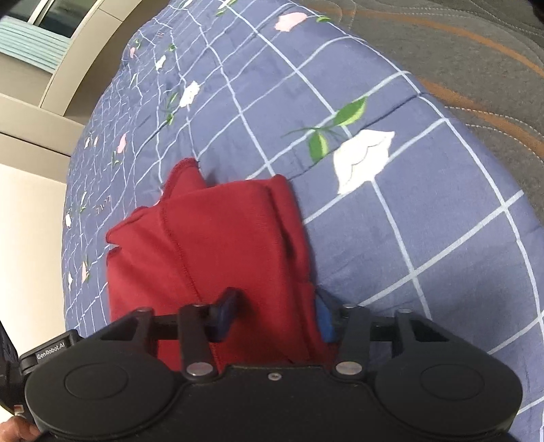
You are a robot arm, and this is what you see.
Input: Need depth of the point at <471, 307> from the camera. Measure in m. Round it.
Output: 0.11 m
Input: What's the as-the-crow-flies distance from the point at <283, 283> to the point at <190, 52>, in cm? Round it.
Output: 42 cm
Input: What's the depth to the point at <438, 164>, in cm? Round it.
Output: 13 cm
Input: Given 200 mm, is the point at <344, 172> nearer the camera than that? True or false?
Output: True
